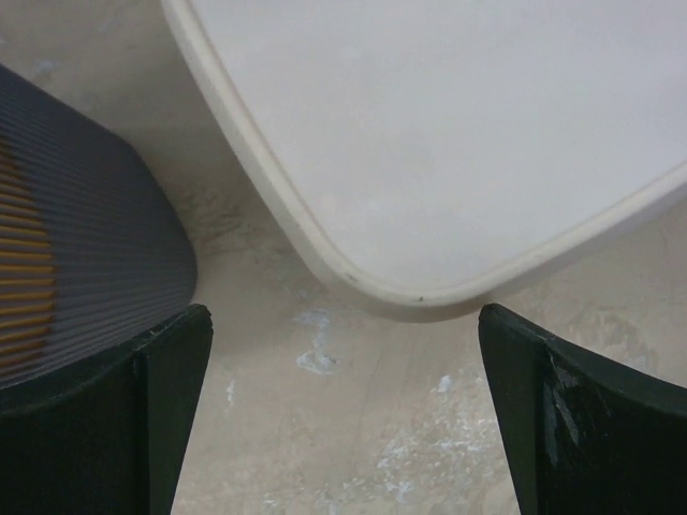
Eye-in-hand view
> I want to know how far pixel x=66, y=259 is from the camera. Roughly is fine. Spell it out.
twenty-three centimetres
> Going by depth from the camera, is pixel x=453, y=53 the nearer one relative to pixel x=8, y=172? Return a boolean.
true
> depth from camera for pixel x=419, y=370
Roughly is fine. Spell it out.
forty centimetres
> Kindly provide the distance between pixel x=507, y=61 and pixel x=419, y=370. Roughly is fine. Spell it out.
twenty-nine centimetres
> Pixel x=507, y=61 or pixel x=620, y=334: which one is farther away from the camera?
pixel x=620, y=334
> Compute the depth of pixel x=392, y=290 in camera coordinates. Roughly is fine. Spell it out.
fourteen centimetres
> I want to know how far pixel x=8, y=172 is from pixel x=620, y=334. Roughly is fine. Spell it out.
forty-four centimetres
